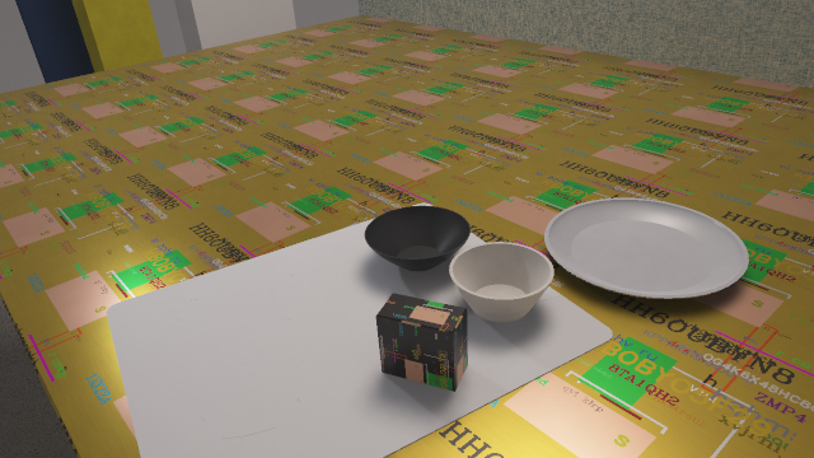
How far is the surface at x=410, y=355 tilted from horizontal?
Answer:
approx. 90 degrees
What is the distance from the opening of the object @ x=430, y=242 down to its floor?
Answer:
approx. 3 cm
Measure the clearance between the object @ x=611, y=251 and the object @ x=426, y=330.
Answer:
approx. 14 cm
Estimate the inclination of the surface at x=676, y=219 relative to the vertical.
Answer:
approx. 65 degrees
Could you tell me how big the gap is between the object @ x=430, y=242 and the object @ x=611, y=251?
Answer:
approx. 8 cm
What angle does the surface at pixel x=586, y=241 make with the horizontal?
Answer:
approx. 0 degrees
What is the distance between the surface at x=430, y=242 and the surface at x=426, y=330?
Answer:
approx. 21 cm
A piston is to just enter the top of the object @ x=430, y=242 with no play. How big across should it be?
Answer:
approx. 10 cm
